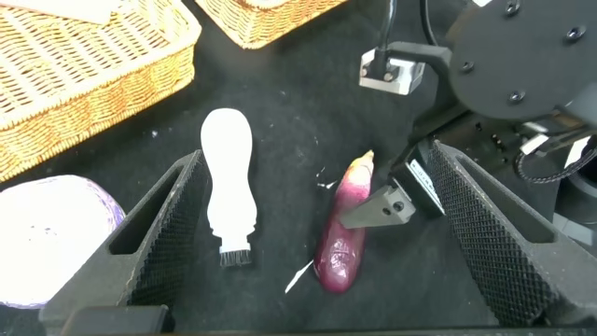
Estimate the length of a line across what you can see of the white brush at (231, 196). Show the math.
Physical span ≈ 14.9 cm
Endpoints: (224, 108), (237, 264)
Span in pixels = sqrt((237 - 224)^2 + (264 - 108)^2) = 157 px
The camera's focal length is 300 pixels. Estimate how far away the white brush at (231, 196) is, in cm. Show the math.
Depth = focal length * physical span / span in pixels = 300 * 14.9 / 157 = 28.5 cm
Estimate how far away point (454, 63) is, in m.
0.156
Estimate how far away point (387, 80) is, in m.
0.212
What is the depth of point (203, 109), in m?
0.322
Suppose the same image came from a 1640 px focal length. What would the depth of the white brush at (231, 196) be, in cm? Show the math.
Depth = focal length * physical span / span in pixels = 1640 * 14.9 / 157 = 155.6 cm
